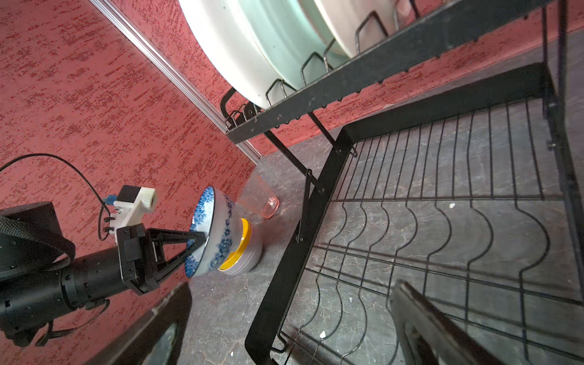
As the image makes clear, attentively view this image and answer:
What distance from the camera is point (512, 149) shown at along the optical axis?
24.7 cm

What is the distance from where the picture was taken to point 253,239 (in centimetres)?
43.8

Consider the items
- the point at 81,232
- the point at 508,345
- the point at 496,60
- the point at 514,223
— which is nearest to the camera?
the point at 508,345

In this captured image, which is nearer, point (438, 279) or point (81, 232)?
point (438, 279)

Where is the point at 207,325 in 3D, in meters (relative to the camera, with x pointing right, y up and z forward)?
(-0.178, -0.308, 0.456)

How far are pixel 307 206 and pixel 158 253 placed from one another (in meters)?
0.229

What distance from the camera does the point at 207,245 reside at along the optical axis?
9.70 inches

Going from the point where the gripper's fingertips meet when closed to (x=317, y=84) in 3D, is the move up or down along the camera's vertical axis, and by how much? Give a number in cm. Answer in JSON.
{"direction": "up", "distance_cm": 11.1}

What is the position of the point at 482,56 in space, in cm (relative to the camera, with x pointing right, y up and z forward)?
(37.1, 21.7, 39.2)

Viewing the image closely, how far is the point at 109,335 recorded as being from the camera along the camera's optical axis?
534mm

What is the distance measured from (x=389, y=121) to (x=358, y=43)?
30.2cm

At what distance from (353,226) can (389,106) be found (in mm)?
333

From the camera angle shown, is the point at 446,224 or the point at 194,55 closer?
the point at 446,224

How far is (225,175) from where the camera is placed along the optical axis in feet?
2.708

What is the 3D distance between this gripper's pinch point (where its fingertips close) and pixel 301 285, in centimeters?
26.2

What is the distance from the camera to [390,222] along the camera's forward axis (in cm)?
29.4

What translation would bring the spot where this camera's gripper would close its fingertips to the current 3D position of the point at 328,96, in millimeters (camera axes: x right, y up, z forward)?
(30, 104, 51)

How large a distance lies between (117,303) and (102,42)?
707mm

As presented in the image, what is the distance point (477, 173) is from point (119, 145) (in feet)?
2.694

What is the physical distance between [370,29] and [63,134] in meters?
0.755

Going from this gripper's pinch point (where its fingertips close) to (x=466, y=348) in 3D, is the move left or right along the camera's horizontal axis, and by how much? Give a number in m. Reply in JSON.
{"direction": "right", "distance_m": 0.052}

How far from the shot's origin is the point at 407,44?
0.102m

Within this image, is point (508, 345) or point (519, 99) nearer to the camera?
point (508, 345)

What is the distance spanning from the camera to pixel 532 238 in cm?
19.1

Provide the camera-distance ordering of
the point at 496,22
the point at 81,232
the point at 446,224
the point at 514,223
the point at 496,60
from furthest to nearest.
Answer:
1. the point at 81,232
2. the point at 496,60
3. the point at 446,224
4. the point at 514,223
5. the point at 496,22

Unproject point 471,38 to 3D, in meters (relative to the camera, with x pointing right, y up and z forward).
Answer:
(0.080, 0.057, 0.090)

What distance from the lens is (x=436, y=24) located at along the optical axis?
9.2cm
